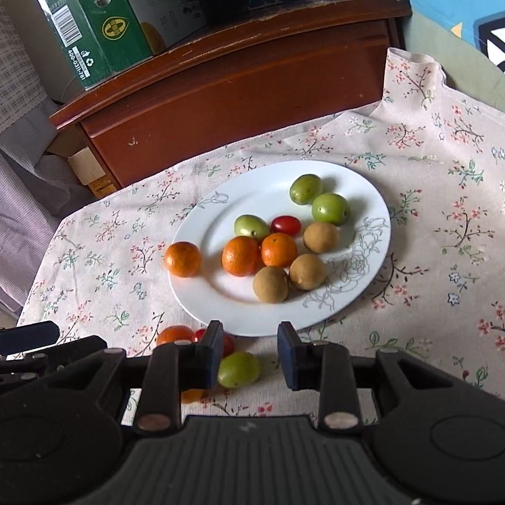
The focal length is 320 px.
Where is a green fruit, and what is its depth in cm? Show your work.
Pixel: (306, 187)
Edges: (292, 201), (319, 177)
Size in the image = sqrt((319 - 292)**2 + (201 - 177)**2) = 36 px
True size ~ 3.5 cm
Distance = focal length * true size / size in the image = 320 * 3.5 / 36 = 31.1 cm
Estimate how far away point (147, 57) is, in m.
0.313
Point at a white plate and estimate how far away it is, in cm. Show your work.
Pixel: (214, 295)
Edges: (169, 278), (389, 218)
Size in the image = sqrt((389 - 169)**2 + (278 - 218)**2) = 228 px
True size ~ 20.0 cm
Distance = focal length * true size / size in the image = 320 * 20.0 / 228 = 28.1 cm
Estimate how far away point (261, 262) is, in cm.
26.3
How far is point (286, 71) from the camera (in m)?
0.344
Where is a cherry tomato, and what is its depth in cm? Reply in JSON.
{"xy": [285, 224], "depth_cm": 27.4}
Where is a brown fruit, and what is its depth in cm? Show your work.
Pixel: (321, 237)
Edges: (303, 237), (339, 237)
Size in the image = 339 - 303 = 36 px
True size ~ 2.9 cm
Distance = focal length * true size / size in the image = 320 * 2.9 / 36 = 25.8 cm
